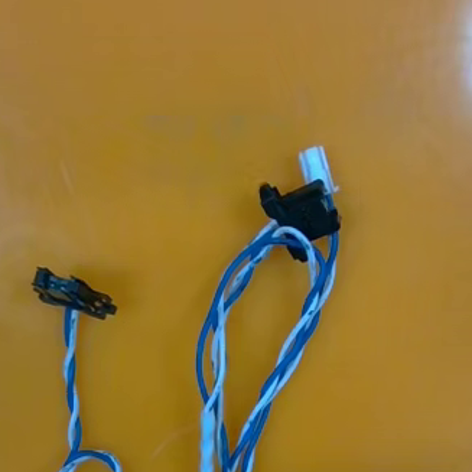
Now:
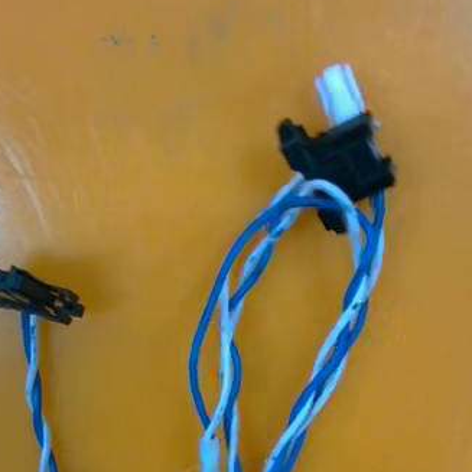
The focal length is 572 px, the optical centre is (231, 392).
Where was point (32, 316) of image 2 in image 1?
[74, 311]
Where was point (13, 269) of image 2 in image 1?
[72, 278]
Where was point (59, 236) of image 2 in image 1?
[99, 251]
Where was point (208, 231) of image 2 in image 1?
[213, 257]
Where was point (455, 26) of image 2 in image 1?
[399, 127]
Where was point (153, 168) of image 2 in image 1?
[176, 207]
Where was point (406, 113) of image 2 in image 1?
[362, 184]
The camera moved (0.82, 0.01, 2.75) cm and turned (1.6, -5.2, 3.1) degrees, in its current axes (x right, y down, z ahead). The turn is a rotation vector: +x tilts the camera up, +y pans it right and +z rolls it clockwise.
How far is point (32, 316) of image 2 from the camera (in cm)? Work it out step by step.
Same point in image 1: (74, 311)
Lens distortion: small
Corrected for the turn = (74, 311) rotated by (-1.6, 5.2, -3.1) degrees = (125, 336)
Shift in x = 125 - 32 = 93 px
Pixels from centre = 125 - 231 = -106 px
Depth = (focal length × move right - pixels from centre × move ahead) / shift = (572 × 0.82 - (-106) × 2.75) / 93 = (469.04 - (-291.5)) / 93 = 760.54 / 93 = 8.2 cm
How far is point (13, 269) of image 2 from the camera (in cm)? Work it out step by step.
Same point in image 1: (72, 278)
Lens distortion: small
Corrected for the turn = (72, 278) rotated by (-1.6, 5.2, -3.1) degrees = (122, 304)
Shift in x = 122 - 13 = 109 px
Pixels from centre = 122 - 231 = -109 px
Depth = (focal length × move right - pixels from centre × move ahead) / shift = (572 × 0.82 - (-109) × 2.75) / 109 = (469.04 - (-299.75)) / 109 = 768.79 / 109 = 7.1 cm
